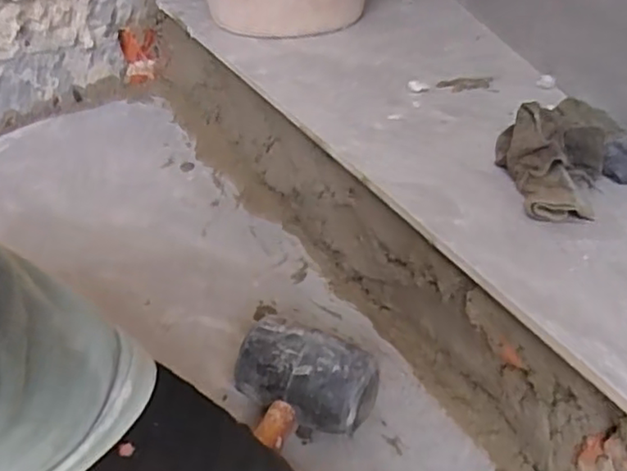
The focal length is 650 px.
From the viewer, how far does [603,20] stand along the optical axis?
612mm

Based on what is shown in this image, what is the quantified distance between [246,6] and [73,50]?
318mm

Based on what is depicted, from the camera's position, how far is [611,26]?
604mm

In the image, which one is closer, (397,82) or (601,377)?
(601,377)

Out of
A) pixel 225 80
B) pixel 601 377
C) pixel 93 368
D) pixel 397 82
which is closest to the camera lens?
pixel 93 368

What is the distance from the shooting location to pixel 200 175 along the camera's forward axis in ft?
2.669

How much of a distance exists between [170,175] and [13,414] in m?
0.616

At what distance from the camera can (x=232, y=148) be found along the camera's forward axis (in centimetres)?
83.9

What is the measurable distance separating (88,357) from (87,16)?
0.806 metres

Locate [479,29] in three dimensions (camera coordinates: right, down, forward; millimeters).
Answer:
(209, -258, 820)

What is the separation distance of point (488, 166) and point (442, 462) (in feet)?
0.776

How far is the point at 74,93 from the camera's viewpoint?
98.2 centimetres

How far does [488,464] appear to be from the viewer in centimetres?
47.4

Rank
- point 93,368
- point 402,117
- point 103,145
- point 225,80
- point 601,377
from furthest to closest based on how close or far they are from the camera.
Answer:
point 103,145
point 225,80
point 402,117
point 601,377
point 93,368

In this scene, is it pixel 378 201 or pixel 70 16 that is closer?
pixel 378 201

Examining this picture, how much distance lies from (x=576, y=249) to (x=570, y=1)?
1.165 feet

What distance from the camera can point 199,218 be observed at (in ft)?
2.475

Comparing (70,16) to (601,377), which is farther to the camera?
(70,16)

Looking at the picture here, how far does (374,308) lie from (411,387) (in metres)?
0.092

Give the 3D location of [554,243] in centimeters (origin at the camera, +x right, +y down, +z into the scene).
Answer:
(16.7, 0.5, 44.7)

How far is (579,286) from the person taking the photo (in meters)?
0.409

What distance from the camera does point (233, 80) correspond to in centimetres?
76.8

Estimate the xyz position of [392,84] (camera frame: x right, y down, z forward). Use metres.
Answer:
(0.081, -0.155, 0.671)
